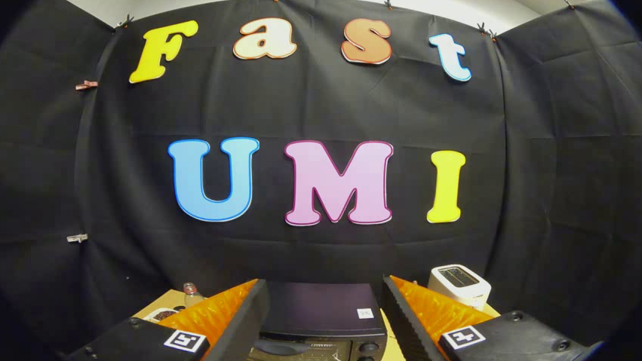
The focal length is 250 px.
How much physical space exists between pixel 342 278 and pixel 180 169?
72.5cm

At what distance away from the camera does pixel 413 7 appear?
856mm

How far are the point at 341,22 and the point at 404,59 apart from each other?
1.042 feet

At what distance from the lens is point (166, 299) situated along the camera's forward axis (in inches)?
26.81

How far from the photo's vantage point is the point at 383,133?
0.831 meters

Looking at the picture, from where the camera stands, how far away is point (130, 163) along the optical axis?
752mm

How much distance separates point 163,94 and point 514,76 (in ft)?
5.221

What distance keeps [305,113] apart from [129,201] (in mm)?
780

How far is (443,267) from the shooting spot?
2.216 ft

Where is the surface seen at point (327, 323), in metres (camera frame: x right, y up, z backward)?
(0.009, -0.308, -0.391)

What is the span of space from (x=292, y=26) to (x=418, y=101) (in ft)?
1.979

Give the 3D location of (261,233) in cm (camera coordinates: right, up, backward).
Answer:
(-20.1, -20.4, -79.9)

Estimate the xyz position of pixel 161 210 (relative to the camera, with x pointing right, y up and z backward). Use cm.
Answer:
(-59.0, -12.9, -76.9)

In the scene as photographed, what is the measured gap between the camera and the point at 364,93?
82.5cm

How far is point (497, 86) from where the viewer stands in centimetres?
88.7

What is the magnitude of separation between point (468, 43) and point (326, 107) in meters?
0.863

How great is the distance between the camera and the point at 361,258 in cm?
82.2

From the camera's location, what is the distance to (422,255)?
0.841 m
